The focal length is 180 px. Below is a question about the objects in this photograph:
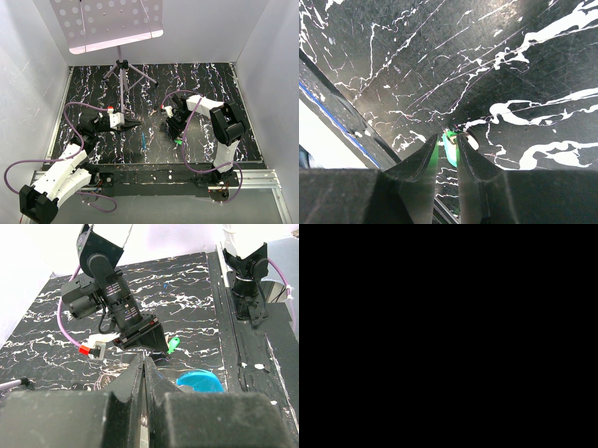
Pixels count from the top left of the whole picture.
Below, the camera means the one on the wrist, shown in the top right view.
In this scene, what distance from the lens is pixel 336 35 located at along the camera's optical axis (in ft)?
0.534

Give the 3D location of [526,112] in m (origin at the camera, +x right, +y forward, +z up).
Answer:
(0.048, 0.113, 0.001)

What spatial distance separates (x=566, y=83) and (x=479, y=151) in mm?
89

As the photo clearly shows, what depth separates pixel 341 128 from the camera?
1.012ft

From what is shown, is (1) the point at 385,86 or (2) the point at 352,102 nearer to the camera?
(1) the point at 385,86

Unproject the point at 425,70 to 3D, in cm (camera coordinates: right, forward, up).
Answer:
(-1.7, 13.5, 3.2)

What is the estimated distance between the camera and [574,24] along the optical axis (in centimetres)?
7.6

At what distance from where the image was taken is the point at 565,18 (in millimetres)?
77

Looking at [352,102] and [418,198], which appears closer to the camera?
[418,198]

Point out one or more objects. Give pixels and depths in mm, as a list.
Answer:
- key (449, 144): 165 mm
- marbled tabletop (523, 60): 95 mm

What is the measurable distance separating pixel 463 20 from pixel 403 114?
0.113 meters

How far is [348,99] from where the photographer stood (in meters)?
0.227

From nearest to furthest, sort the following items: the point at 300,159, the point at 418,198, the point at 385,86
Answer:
the point at 418,198, the point at 385,86, the point at 300,159

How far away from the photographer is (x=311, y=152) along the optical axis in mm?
641

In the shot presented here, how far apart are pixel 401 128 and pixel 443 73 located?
0.334 ft

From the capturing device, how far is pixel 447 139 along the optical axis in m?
0.164

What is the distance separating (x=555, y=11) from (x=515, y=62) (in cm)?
2.8

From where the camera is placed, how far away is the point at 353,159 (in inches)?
15.16
